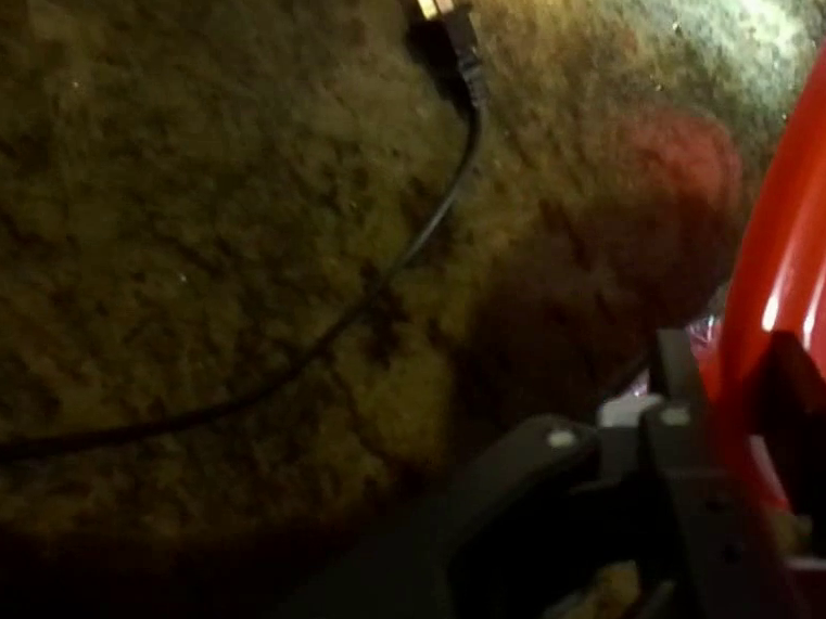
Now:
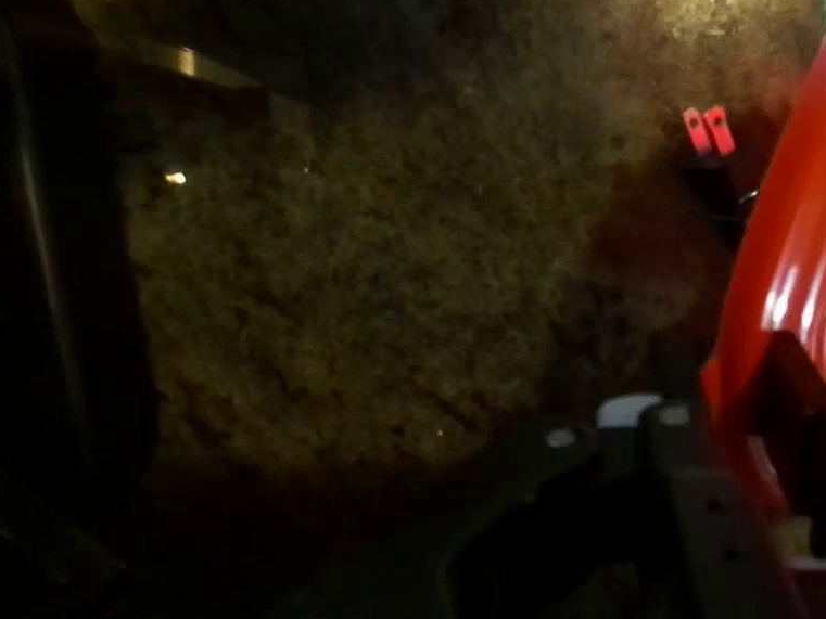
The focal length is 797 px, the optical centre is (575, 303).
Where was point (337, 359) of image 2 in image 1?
[70, 202]
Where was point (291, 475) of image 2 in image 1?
[24, 319]
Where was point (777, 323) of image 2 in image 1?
moved
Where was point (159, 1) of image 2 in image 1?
out of view
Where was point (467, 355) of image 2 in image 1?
[208, 200]
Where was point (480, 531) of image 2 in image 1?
on the gripper
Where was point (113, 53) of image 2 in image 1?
out of view
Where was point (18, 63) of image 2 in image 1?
out of view
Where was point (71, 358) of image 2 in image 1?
out of view
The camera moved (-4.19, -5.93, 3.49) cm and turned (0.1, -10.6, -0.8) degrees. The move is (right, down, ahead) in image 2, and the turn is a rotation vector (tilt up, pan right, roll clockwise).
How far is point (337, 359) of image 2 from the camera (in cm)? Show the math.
Match in image 1: (70, 202)
Lens distortion: small
Without the rotation = (70, 202) rotated by (-0.1, 10.6, 0.8) degrees = (258, 207)
Disparity in y = 207 - 359 = -152 px
Pixels from centre = 207 - 303 = -96 px
Depth = (focal length · move down - pixels from centre · move ahead) / disparity = (797 · (-5.93) - (-96) · 3.49) / (-152) = (-4726.21 - (-335.04)) / (-152) = -4391.17 / (-152) = 28.9 cm
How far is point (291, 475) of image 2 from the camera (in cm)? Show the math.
Match in image 1: (24, 319)
Lens distortion: small
Without the rotation = (24, 319) rotated by (-0.1, 10.6, 0.8) degrees = (219, 313)
Disparity in y = 313 - 475 = -162 px
Pixels from centre = 313 - 303 = 10 px
Depth = (focal length · move down - pixels from centre · move ahead) / disparity = (797 · (-5.93) - 10 · 3.49) / (-162) = (-4726.21 - 34.9) / (-162) = -4761.11 / (-162) = 29.4 cm
